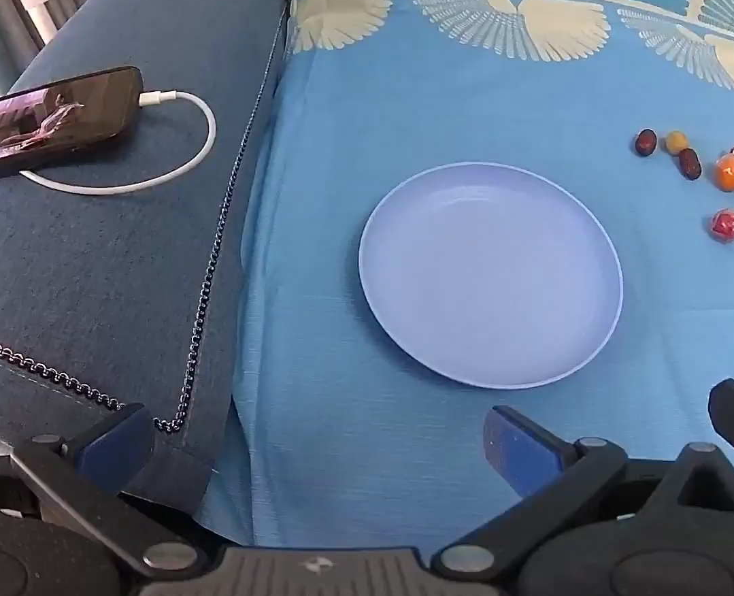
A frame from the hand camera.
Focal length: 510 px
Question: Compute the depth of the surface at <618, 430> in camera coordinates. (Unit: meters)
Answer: 0.313 meters

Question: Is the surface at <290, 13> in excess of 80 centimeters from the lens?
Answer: No

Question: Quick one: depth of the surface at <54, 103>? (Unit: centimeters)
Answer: 25.9 centimeters

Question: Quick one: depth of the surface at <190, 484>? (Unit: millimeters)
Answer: 269 millimeters

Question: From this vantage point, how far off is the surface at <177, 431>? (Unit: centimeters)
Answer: 26.4 centimeters

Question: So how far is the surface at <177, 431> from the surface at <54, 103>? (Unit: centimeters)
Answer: 22.0 centimeters

